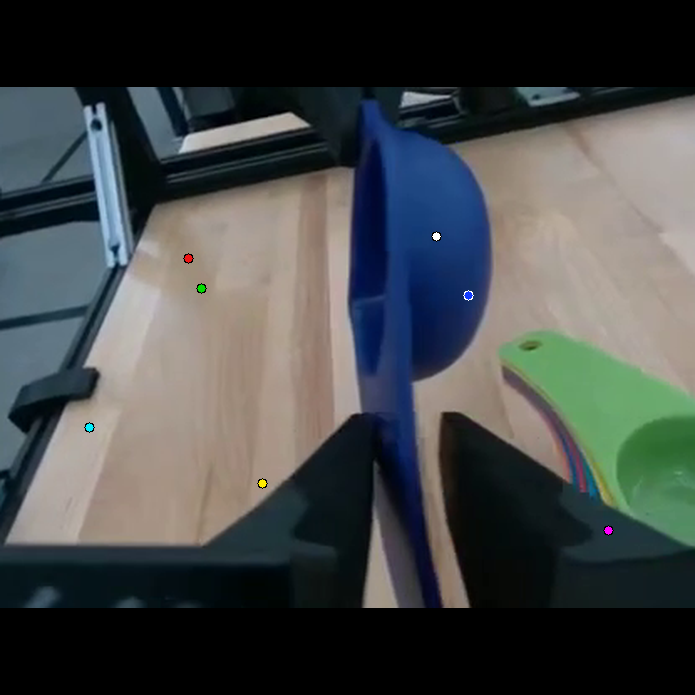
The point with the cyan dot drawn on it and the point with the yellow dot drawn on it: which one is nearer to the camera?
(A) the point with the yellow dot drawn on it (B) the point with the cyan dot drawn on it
(A) the point with the yellow dot drawn on it

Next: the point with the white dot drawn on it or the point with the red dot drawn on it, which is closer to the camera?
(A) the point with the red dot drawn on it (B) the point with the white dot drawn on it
(B) the point with the white dot drawn on it

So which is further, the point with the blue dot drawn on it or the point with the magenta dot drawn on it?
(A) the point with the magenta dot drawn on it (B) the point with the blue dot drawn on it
(B) the point with the blue dot drawn on it

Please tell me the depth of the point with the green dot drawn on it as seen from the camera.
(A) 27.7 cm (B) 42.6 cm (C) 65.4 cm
(B) 42.6 cm

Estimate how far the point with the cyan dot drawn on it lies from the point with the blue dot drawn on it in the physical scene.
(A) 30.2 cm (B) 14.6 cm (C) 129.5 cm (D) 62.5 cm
(A) 30.2 cm

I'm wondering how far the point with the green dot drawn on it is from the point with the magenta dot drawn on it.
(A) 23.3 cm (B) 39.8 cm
(B) 39.8 cm

